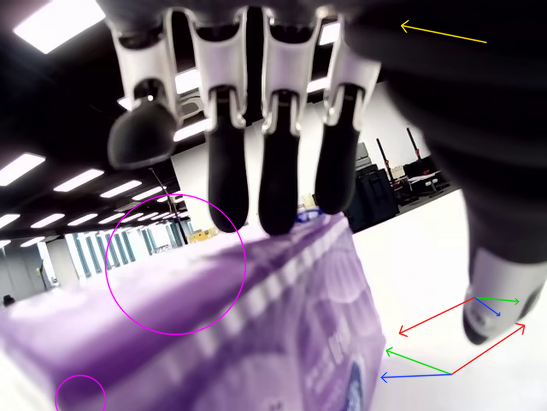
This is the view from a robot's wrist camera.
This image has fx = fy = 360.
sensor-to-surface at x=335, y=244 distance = 9 cm
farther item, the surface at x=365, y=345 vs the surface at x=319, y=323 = the surface at x=365, y=345
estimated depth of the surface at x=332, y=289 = 8 cm
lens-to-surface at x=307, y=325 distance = 6 cm
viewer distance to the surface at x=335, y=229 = 10 cm
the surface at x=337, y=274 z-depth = 9 cm
